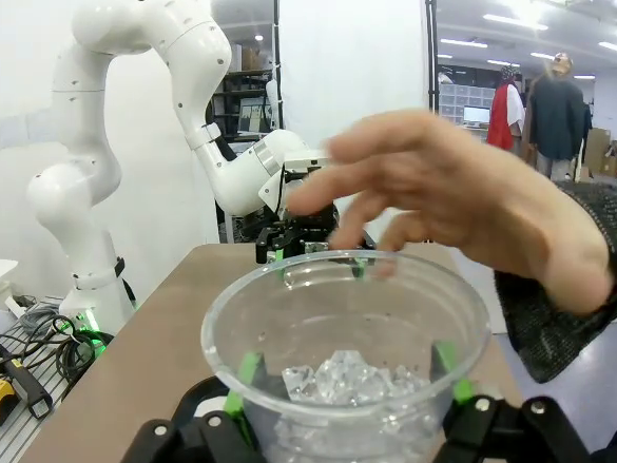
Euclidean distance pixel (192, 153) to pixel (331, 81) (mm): 935
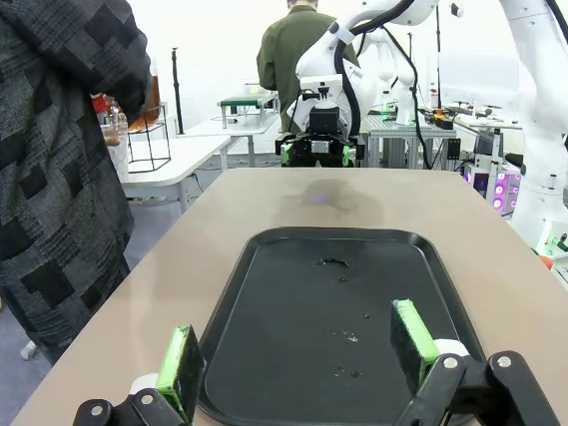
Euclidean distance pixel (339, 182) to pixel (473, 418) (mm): 593
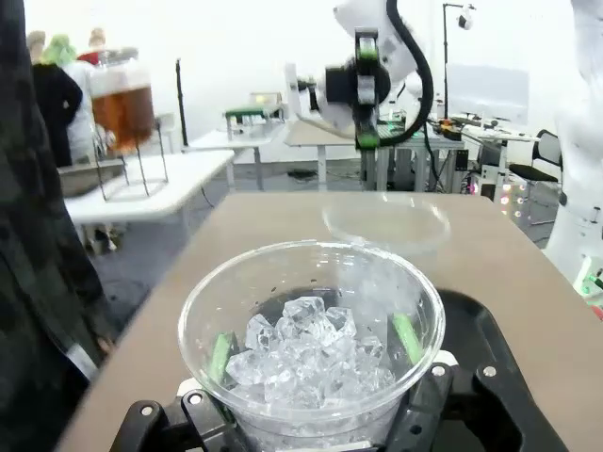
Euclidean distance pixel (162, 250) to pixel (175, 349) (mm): 2405
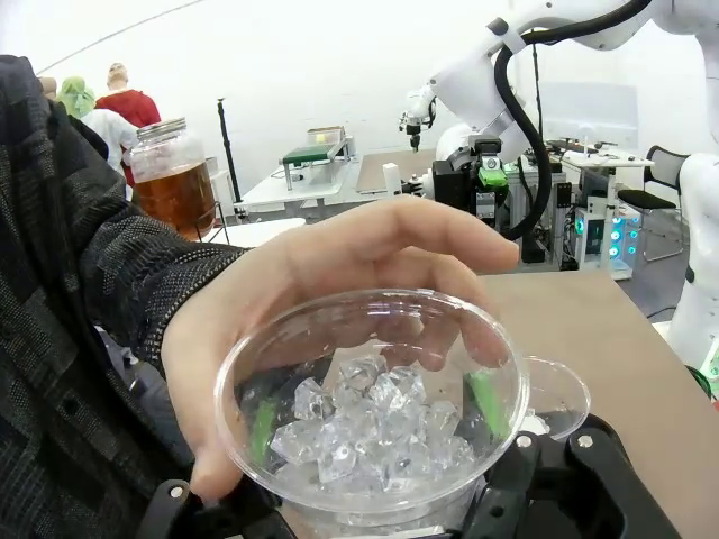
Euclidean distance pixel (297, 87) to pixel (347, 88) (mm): 454
